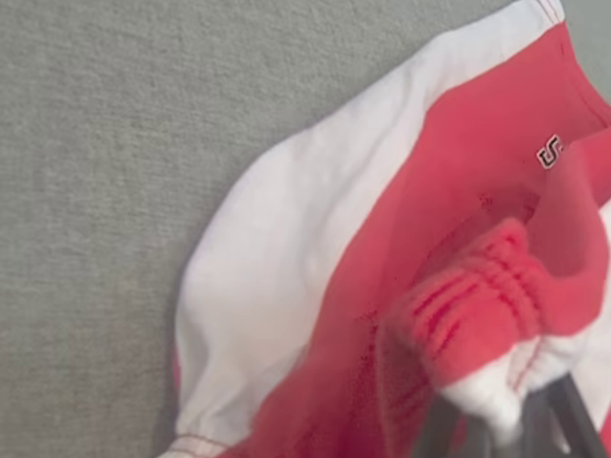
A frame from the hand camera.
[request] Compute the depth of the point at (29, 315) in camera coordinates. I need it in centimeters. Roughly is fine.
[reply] 16 cm.
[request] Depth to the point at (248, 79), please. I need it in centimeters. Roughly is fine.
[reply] 22 cm.
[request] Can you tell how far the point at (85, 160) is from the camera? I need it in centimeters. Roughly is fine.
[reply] 18 cm.
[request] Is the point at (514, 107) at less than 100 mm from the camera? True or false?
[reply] False.
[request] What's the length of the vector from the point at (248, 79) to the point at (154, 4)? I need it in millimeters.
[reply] 31 mm.
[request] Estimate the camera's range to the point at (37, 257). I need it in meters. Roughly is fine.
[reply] 0.17 m.
